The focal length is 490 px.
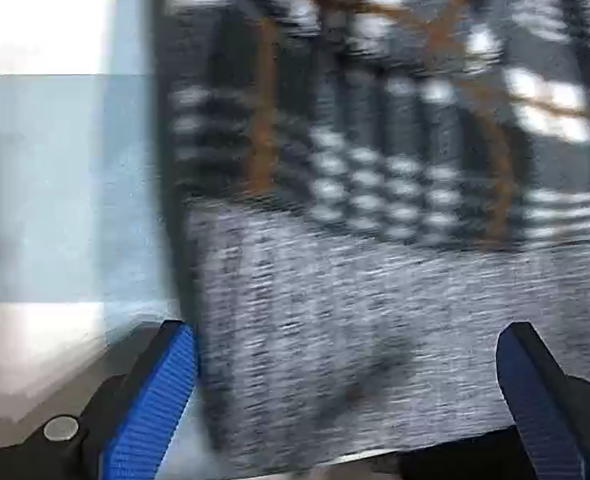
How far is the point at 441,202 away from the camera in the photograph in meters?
0.144

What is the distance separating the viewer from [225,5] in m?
0.130

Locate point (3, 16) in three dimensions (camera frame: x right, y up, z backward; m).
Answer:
(-0.095, 0.068, -0.125)

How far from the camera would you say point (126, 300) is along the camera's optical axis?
13.1 cm

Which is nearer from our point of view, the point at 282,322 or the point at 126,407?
the point at 126,407

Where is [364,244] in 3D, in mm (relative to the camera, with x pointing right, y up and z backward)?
(20, -1, -138)

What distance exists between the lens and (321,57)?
13.7cm

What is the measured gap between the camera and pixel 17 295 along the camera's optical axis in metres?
0.122

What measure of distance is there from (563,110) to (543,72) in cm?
1.7

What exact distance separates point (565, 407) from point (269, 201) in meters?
0.088

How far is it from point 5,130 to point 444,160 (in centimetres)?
13.2

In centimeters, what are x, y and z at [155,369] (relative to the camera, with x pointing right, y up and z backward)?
(-3.0, -2.8, -10.1)

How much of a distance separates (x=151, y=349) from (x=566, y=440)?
88mm

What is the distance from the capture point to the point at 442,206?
5.66 inches

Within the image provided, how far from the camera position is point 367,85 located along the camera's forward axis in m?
0.139

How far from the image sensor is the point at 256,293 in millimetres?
129

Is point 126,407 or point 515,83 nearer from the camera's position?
point 126,407

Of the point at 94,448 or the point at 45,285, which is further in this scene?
the point at 45,285

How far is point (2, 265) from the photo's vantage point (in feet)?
0.397

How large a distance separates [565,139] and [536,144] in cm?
1.9

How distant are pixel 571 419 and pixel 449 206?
0.082m
